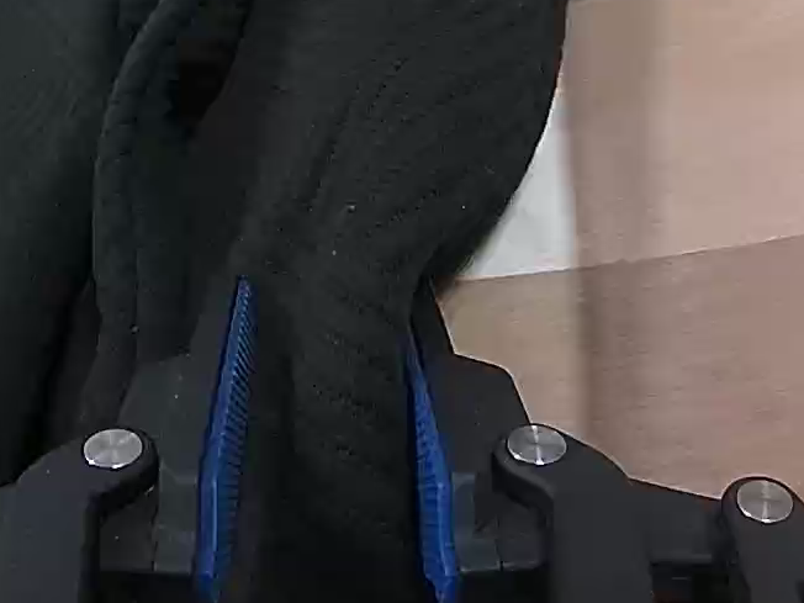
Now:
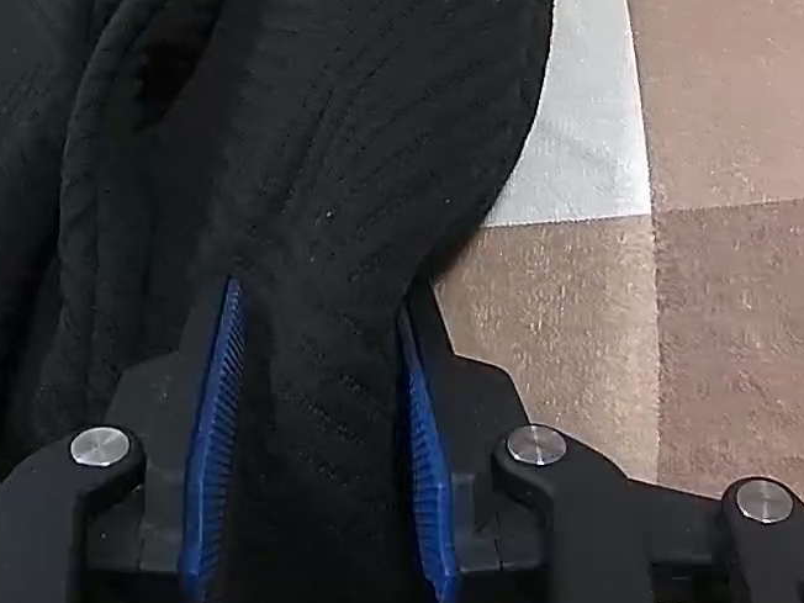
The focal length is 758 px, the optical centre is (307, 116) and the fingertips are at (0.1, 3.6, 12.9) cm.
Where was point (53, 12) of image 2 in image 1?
[74, 33]
